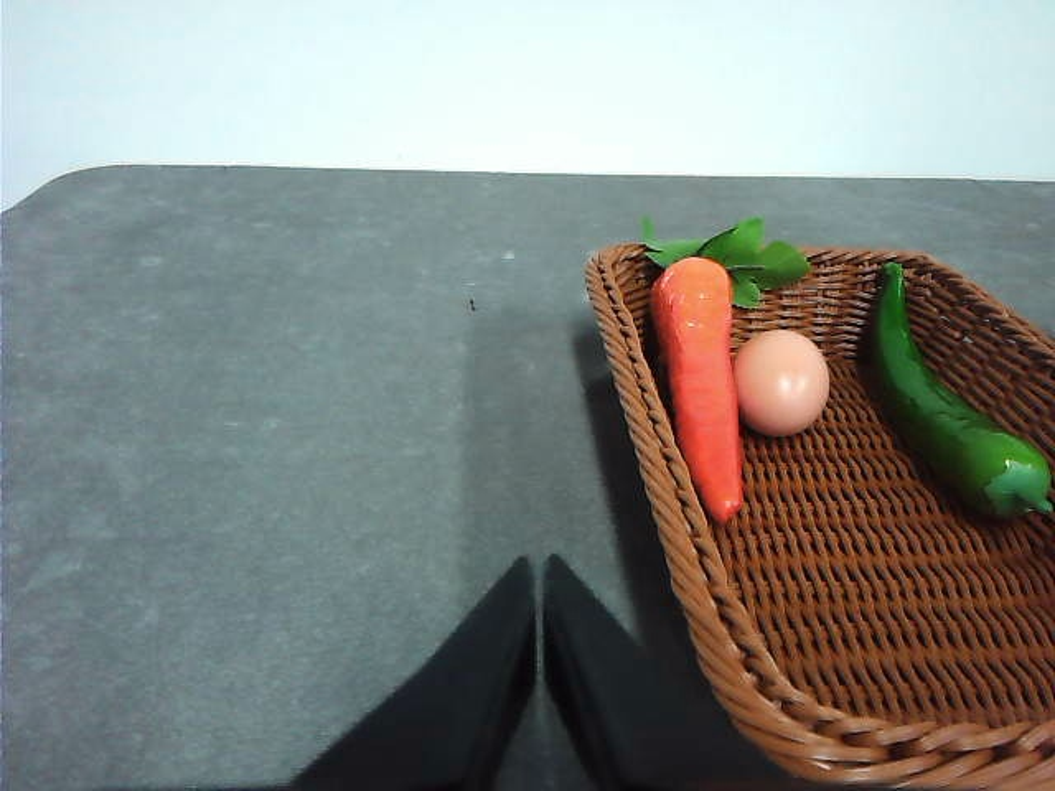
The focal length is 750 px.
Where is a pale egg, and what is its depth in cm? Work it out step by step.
Location: (778, 379)
Edge pixels: (736, 383), (828, 383)
Size in the image = 828 − 736 = 92 px
True size ≈ 4.0 cm
Distance from the camera = focal length × true size / size in the image = 750 × 4.0 / 92 = 32.6 cm
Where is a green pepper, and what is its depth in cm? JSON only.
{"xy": [948, 421], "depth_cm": 31.6}
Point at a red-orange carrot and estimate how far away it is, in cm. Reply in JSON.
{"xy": [701, 379], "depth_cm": 32.2}
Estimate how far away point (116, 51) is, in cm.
62.4
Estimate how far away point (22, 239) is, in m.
0.526
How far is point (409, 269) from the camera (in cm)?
51.6
